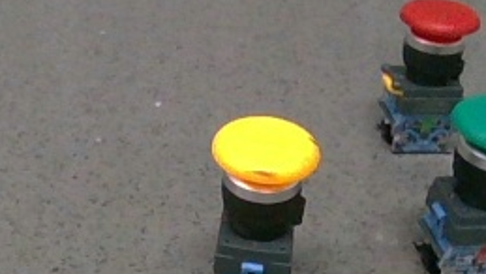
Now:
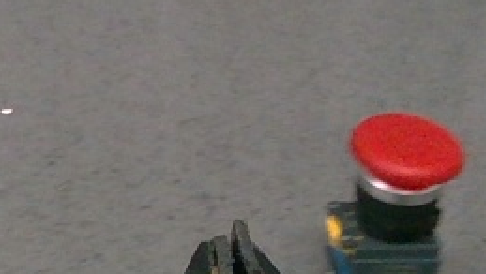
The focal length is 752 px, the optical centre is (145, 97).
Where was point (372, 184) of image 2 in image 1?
[416, 40]
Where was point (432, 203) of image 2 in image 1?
[458, 54]
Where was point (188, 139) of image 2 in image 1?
[263, 47]
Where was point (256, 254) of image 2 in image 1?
on the gripper
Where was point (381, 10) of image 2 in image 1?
out of view
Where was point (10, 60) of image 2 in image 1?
out of view
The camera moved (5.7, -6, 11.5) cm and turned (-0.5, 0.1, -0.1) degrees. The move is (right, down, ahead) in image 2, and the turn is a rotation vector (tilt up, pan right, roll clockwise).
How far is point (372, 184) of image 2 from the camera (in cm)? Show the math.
In image 1: (416, 40)
Lens distortion: small
Without the rotation = (416, 40) rotated by (0.5, -0.1, 0.1) degrees = (415, 34)
Disparity in y = 34 - 184 = -150 px
Pixels from centre = 34 - 97 = -63 px
Depth = (focal length · move down - pixels from centre · move ahead) / disparity = (752 · (-6) - (-63) · 11.5) / (-150) = (-4512 - (-724.5)) / (-150) = -3787.5 / (-150) = 25.2 cm
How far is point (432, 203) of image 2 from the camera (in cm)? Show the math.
In image 1: (458, 54)
Lens distortion: small
Without the rotation = (458, 54) rotated by (0.5, -0.1, 0.1) degrees = (457, 48)
Disparity in y = 48 - 203 = -155 px
Pixels from centre = 48 - 97 = -49 px
Depth = (focal length · move down - pixels from centre · move ahead) / disparity = (752 · (-6) - (-49) · 11.5) / (-155) = (-4512 - (-563.5)) / (-155) = -3948.5 / (-155) = 25.5 cm
